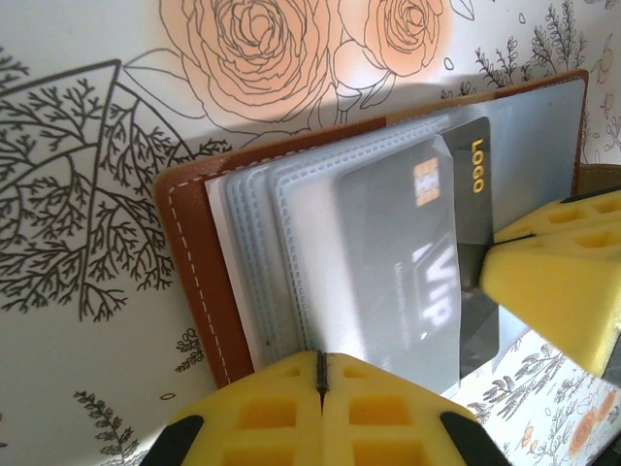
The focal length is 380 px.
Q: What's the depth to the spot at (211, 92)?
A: approximately 0.075 m
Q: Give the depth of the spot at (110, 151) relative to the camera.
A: approximately 0.067 m
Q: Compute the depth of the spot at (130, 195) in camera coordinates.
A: approximately 0.071 m
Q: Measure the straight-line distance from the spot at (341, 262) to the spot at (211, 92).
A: approximately 0.046 m
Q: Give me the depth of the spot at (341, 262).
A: approximately 0.089 m
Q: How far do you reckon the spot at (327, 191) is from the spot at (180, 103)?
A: approximately 0.034 m
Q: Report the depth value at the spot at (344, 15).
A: approximately 0.086 m
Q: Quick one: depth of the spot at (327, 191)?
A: approximately 0.081 m
